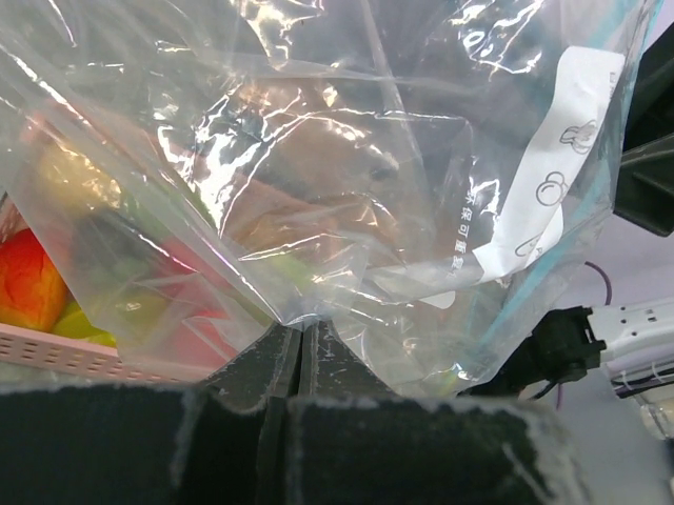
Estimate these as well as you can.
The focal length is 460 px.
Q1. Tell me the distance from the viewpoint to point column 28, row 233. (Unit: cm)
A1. 34.0

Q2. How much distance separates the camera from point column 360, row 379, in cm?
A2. 8.3

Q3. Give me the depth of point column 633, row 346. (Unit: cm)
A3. 55.1

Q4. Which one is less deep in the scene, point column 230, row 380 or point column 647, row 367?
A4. point column 230, row 380

